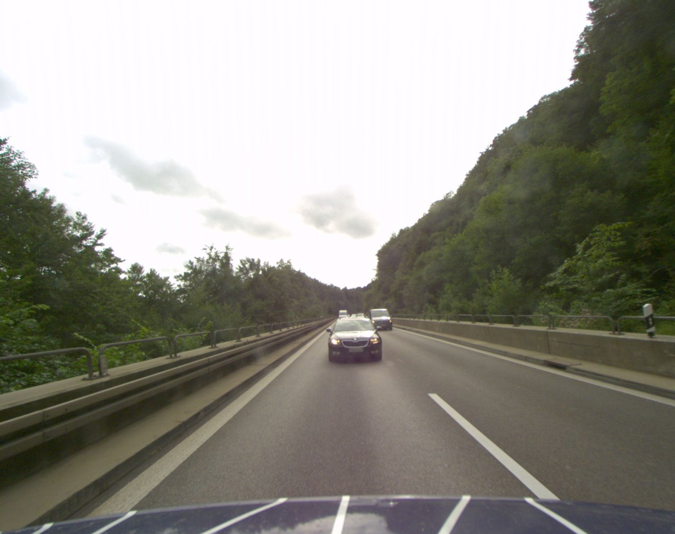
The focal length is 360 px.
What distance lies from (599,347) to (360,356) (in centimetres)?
745

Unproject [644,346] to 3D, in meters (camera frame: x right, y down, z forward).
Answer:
(6.07, 1.57, 6.73)

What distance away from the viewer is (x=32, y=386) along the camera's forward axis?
8.33 metres

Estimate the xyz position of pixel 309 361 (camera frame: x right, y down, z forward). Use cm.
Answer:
(-99, 342, 1246)

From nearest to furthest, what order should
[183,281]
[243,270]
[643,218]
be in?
[643,218]
[183,281]
[243,270]

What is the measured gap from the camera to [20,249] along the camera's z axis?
16.3 m

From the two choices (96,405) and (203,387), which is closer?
(96,405)

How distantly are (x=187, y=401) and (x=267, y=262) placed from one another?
38025 mm

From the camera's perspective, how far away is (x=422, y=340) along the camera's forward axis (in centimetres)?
1904

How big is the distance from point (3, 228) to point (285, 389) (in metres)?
15.5

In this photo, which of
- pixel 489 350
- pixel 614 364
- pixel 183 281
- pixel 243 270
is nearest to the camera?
pixel 614 364

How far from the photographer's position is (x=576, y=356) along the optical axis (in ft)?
28.8

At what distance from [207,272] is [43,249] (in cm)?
2283

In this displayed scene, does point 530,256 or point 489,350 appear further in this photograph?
point 530,256

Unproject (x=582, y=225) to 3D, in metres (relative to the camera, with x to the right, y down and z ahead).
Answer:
(14.10, -2.27, 20.68)

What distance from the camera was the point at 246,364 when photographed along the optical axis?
1028cm

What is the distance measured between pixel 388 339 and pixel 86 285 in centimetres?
1470

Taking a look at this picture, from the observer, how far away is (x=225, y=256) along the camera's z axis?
39423 mm

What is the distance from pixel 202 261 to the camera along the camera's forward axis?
123ft

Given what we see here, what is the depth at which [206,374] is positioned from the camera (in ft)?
23.1

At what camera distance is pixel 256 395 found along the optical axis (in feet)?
24.1

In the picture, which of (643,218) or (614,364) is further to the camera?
(643,218)

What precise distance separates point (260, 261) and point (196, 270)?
25.2ft
